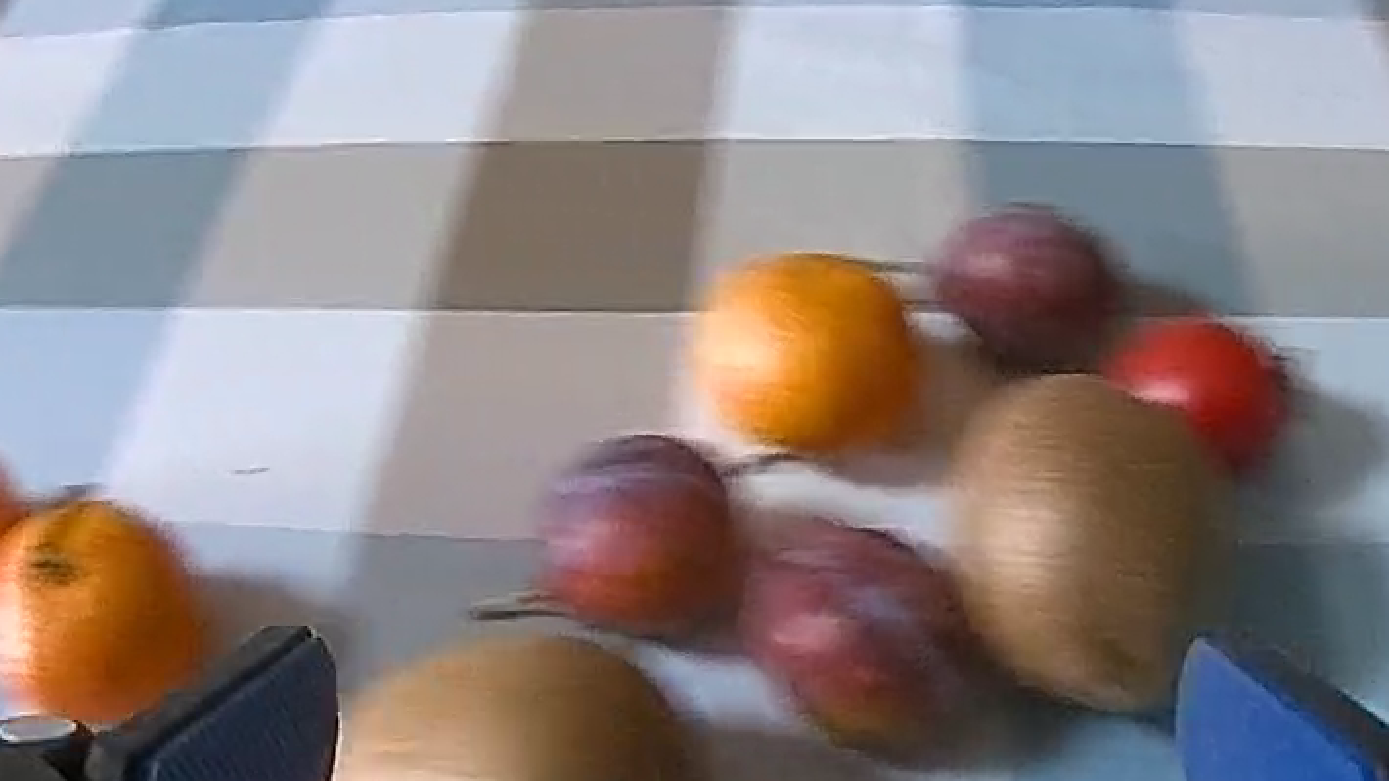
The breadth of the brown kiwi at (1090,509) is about 4.5 cm.
